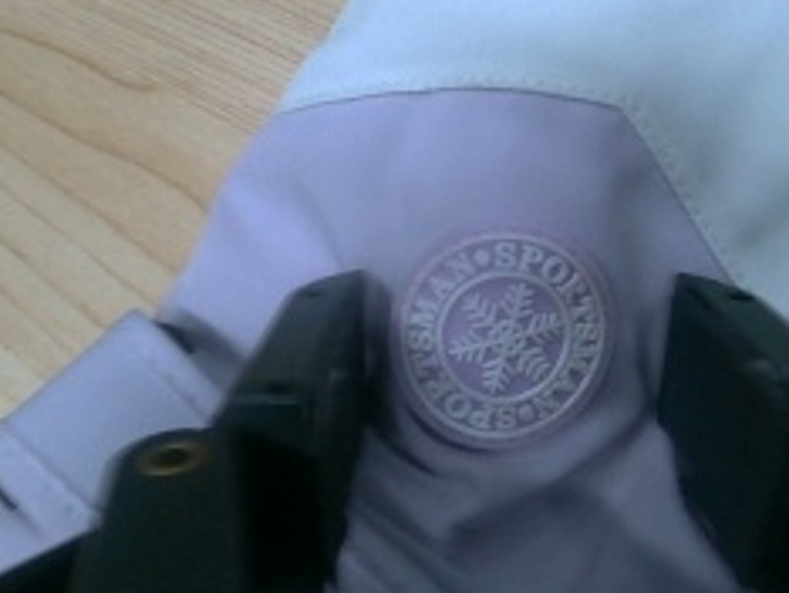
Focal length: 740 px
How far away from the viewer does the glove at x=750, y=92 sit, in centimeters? 10.4 centimeters
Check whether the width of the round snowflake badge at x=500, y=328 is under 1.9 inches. yep
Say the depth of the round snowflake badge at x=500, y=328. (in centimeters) 9.3 centimeters
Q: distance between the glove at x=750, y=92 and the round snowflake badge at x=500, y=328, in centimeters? 5.0 centimeters
